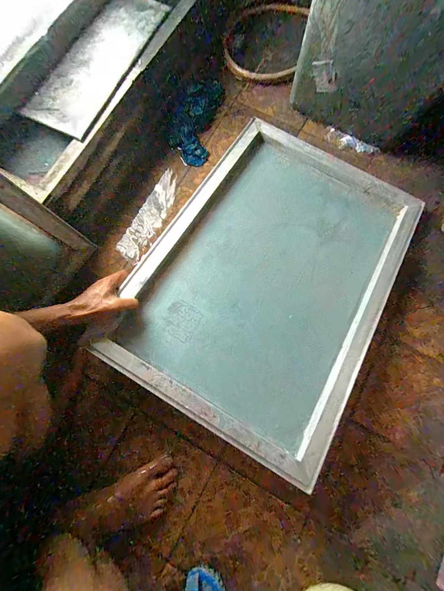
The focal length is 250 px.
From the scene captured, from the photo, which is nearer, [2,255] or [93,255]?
[2,255]

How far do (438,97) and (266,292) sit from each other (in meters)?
0.571

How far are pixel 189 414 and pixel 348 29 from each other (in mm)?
774

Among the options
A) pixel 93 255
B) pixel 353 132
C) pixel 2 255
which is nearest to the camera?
pixel 2 255

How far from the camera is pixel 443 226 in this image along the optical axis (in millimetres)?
613

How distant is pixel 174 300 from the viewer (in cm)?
49.8

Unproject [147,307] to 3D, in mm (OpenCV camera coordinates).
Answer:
(-145, 24, 484)

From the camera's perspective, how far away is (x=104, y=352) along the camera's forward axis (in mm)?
435

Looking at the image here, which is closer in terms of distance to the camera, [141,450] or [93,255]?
[141,450]

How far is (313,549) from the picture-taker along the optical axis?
0.465m

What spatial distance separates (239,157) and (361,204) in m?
0.319

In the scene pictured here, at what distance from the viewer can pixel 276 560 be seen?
1.520 ft

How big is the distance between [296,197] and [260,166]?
0.114 metres

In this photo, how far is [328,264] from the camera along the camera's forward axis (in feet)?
1.871

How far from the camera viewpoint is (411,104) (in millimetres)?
567

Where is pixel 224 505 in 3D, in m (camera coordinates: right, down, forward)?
(0.006, 0.412, 0.490)

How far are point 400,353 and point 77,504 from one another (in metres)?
0.708

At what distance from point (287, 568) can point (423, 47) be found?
1.019 m

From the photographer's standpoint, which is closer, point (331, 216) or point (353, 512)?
point (353, 512)

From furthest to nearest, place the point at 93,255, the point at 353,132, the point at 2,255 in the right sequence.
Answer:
the point at 353,132 → the point at 93,255 → the point at 2,255

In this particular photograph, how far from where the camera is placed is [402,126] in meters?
0.604

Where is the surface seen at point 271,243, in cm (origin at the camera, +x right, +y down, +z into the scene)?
(11.2, -11.9, 56.7)

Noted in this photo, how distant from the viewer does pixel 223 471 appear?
1.637ft
